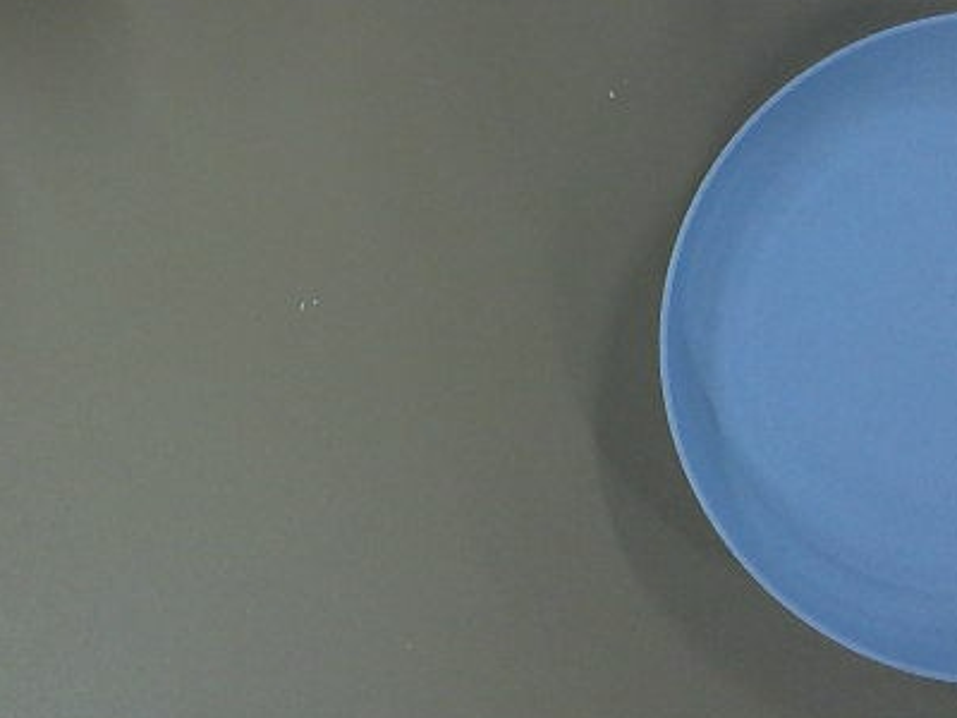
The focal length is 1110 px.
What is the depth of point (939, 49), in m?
0.381
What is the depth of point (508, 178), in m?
0.407
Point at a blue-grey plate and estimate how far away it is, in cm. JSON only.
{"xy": [898, 345], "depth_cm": 39.3}
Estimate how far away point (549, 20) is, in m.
0.407
